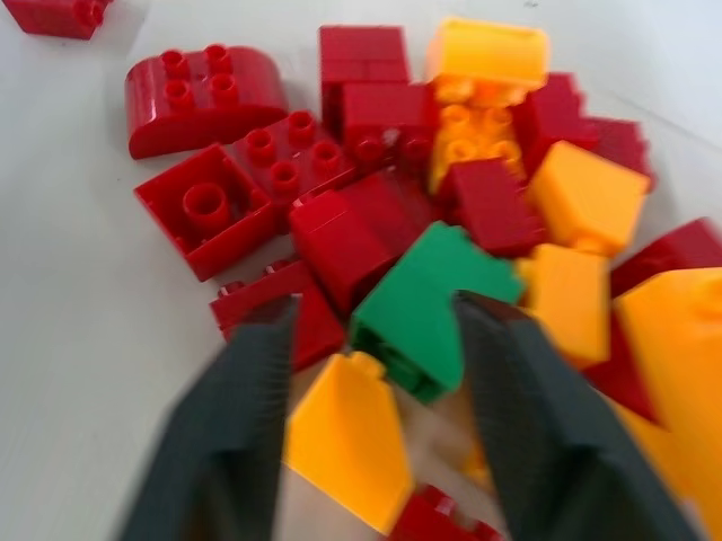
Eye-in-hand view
How far does point column 287, row 123 lie from the point of view of this shot (centimeters)? Return JSON.
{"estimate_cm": 14.7}
Please determine how far apart point column 583, row 335 and point column 185, row 247 are. Give it in centimeters. Return JSON.
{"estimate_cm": 11.3}
At what distance from the camera does the green block appear (centimeters)? Return JSON.
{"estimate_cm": 11.7}
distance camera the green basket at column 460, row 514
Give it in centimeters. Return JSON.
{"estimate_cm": null}
